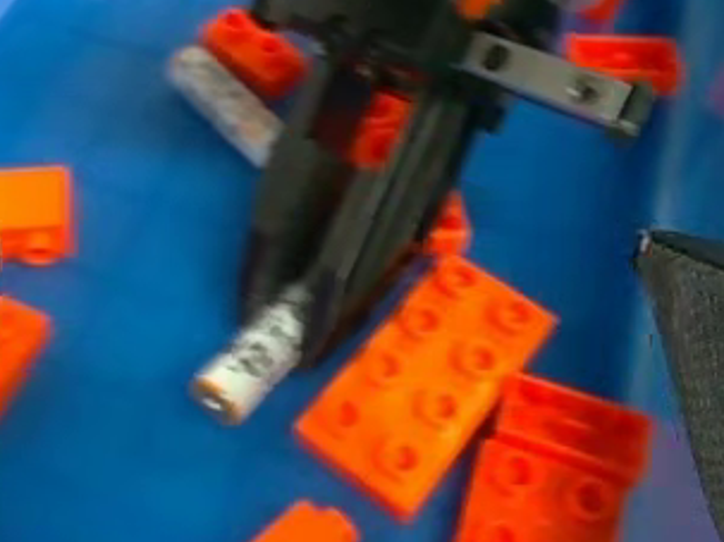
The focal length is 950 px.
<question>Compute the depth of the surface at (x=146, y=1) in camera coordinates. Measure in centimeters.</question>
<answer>28.1 cm</answer>
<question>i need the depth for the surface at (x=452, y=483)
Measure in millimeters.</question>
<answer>205 mm</answer>
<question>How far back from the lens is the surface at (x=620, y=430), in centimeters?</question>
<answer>20.6 cm</answer>
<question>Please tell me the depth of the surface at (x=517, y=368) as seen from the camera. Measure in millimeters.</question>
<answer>213 mm</answer>
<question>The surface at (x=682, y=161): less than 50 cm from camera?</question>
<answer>Yes</answer>
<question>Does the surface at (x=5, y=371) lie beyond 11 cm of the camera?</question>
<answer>Yes</answer>
